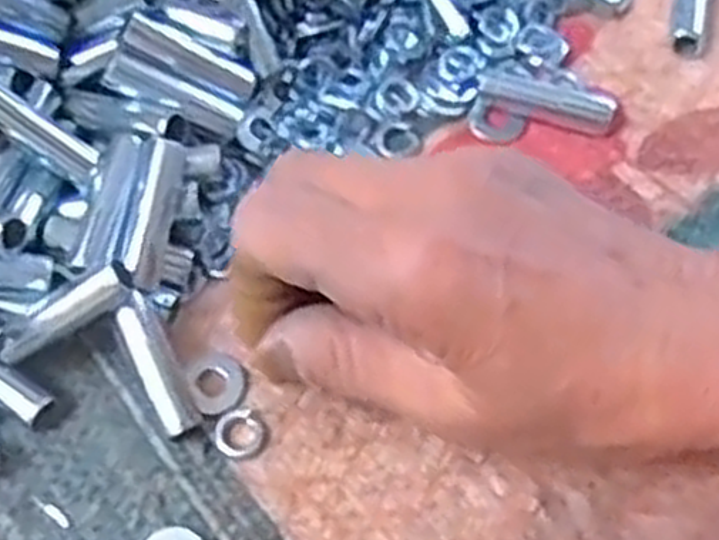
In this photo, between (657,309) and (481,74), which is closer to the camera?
(657,309)

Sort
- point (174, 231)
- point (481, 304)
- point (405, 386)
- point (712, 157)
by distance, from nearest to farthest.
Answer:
point (481, 304)
point (405, 386)
point (174, 231)
point (712, 157)

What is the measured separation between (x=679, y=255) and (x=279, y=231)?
9.7cm

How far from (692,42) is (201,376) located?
19.3 centimetres

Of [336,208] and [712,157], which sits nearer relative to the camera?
[336,208]

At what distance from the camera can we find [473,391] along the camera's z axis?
0.881ft

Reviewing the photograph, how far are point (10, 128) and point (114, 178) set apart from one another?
0.031 meters

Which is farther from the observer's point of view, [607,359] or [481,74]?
[481,74]

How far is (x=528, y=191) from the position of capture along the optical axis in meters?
0.277

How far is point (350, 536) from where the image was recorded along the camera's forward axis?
29.7 cm

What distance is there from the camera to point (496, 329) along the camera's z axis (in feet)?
0.841

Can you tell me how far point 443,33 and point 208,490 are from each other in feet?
0.551

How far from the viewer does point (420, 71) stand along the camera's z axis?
371 mm

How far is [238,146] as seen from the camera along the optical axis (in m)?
0.349

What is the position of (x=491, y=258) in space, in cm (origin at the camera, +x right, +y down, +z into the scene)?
(3.0, -0.3, 25.9)

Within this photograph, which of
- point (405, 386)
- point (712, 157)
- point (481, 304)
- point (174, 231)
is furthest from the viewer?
point (712, 157)

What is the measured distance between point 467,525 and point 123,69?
6.34 inches

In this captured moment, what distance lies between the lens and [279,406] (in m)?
0.317

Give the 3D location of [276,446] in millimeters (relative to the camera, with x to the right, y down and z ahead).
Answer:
(-23, 49, 312)

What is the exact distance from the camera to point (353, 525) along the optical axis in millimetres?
298

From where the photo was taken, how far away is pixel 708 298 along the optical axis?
273mm

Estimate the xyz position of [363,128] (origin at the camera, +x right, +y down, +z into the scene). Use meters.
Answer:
(0.001, -0.045, 0.362)

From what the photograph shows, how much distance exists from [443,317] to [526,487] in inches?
2.85
